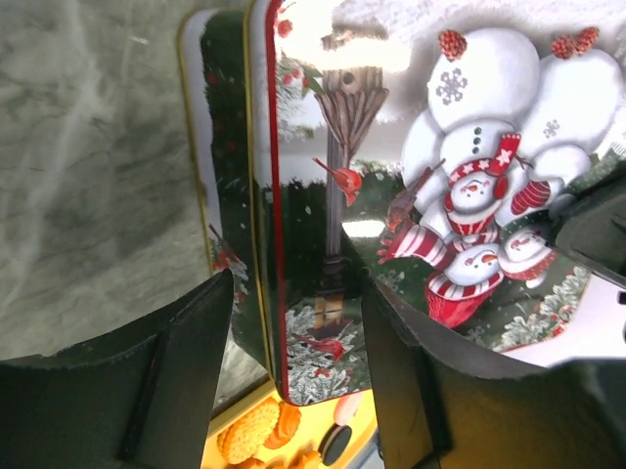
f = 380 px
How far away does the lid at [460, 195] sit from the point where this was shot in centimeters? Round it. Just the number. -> 14
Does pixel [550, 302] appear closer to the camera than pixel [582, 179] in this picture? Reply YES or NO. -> NO
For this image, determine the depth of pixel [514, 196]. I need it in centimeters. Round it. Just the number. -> 15
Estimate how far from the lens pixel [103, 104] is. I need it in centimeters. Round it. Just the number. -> 13
